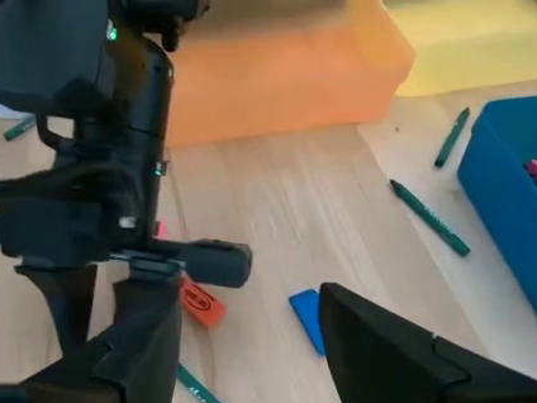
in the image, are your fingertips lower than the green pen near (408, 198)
Yes
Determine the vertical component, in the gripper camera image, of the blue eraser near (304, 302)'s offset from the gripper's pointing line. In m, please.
Down 0.103 m
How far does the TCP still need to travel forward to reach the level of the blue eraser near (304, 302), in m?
About 0.173 m
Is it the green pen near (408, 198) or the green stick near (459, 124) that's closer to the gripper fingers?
The green pen
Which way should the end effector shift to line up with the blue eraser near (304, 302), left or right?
Right
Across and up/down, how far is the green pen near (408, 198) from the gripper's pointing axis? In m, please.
Right 0.161 m and down 0.043 m
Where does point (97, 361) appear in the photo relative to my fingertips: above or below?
Below
